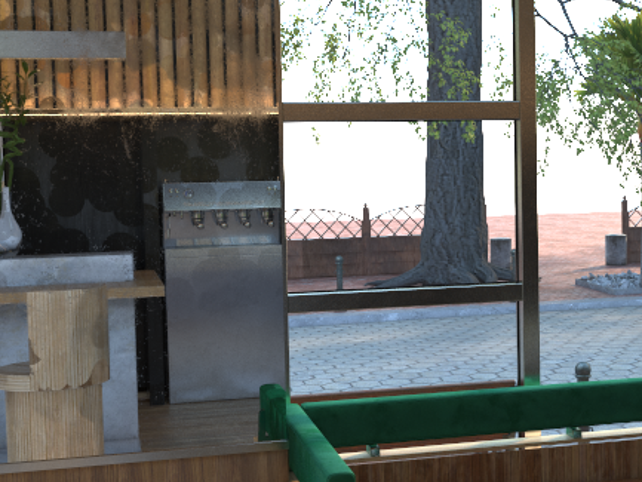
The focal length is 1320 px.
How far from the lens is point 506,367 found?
200 inches

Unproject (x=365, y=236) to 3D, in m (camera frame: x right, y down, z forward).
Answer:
(0.17, -0.02, 4.97)

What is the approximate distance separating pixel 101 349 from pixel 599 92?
2.12m

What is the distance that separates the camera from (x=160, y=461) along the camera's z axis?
446cm

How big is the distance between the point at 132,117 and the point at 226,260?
549 millimetres

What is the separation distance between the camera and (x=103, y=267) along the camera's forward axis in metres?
4.39

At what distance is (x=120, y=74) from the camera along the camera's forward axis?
436 cm

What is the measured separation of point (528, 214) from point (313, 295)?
88 cm

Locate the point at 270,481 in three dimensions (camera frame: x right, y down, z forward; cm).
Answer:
(-16, 81, 452)

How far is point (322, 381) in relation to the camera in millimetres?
4976

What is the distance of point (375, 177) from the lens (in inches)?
195

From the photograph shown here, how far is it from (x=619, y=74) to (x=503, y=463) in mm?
1580

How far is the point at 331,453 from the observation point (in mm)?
4011

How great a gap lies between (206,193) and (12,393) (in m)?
0.87

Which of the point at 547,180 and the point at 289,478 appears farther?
the point at 547,180

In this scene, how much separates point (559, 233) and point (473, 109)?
61 centimetres

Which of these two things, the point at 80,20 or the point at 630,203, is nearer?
the point at 80,20

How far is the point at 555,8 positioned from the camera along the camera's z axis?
503cm

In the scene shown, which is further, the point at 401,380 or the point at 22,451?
the point at 401,380

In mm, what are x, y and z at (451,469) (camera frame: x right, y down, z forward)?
(484, 847, 4876)

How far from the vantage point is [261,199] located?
445 centimetres
